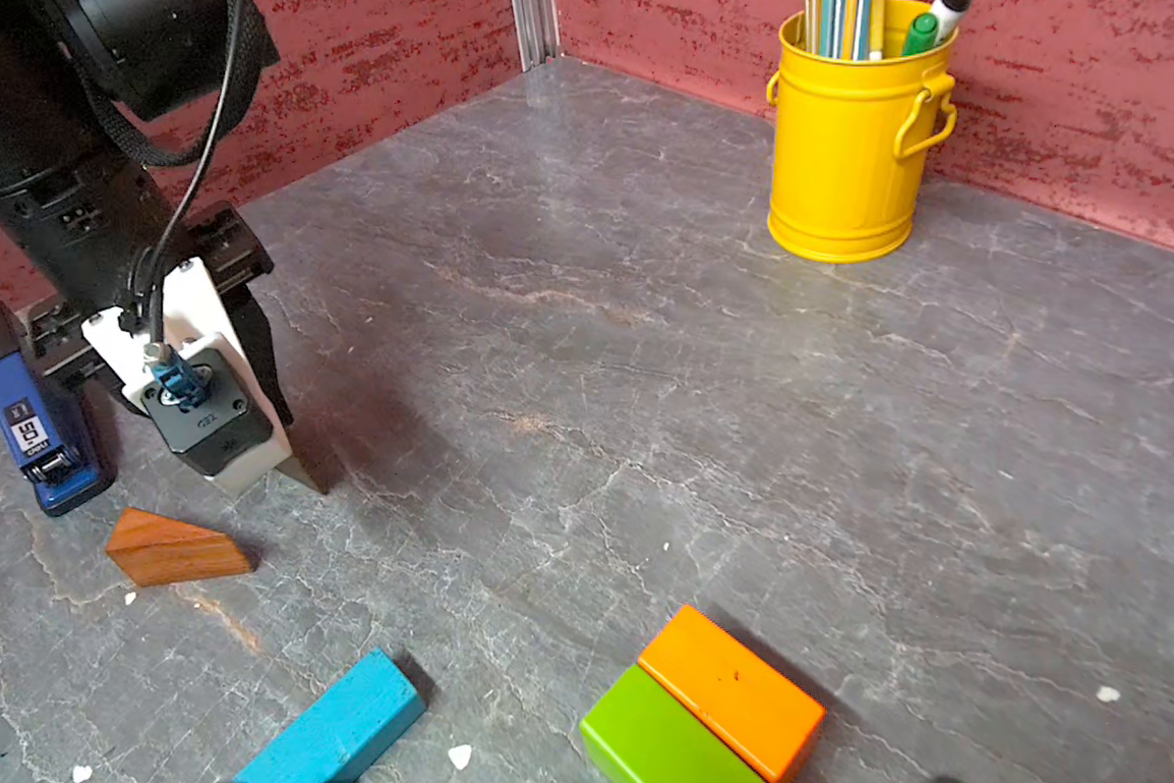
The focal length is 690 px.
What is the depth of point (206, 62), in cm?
26.2
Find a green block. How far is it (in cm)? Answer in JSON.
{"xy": [660, 756], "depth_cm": 22.8}
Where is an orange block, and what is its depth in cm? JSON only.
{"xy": [736, 692], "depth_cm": 23.8}
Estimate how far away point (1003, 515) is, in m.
0.304
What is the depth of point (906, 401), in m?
0.356
